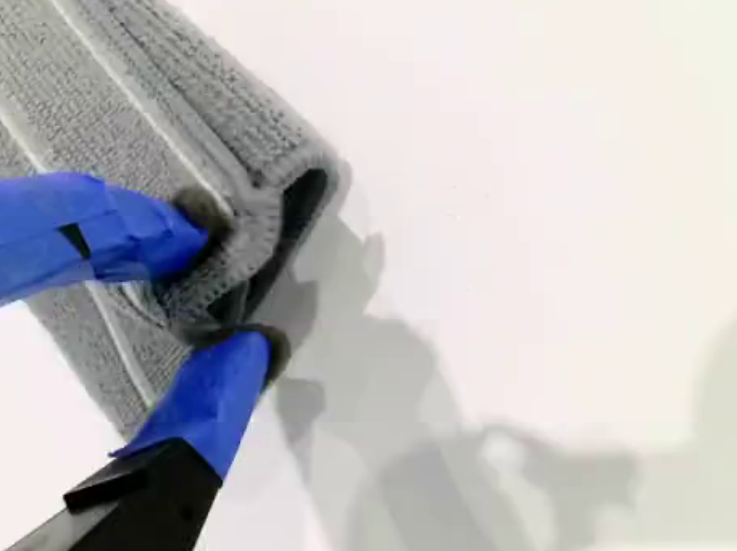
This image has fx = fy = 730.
### Can you tell if pixel column 578, row 395 is more than 7.3 cm away from the camera? Return a boolean.
True

### Looking at this photo, what's the depth of pixel column 626, row 300? Give it in cm.
13.4

### What's the camera depth reading for pixel column 599, row 366? Give it in cm.
13.8

### How far into the scene is pixel column 650, row 53, counting from the camera? Give it in cm.
12.6

